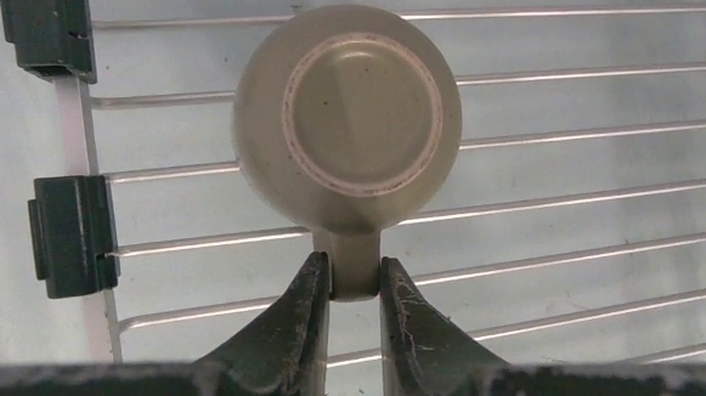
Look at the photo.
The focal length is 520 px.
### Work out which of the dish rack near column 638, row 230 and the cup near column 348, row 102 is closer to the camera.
cup

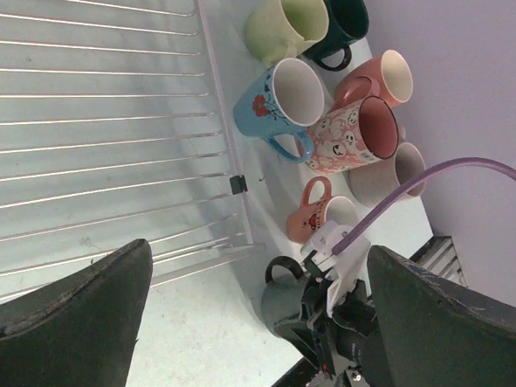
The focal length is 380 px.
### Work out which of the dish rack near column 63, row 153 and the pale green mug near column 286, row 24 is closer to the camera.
dish rack

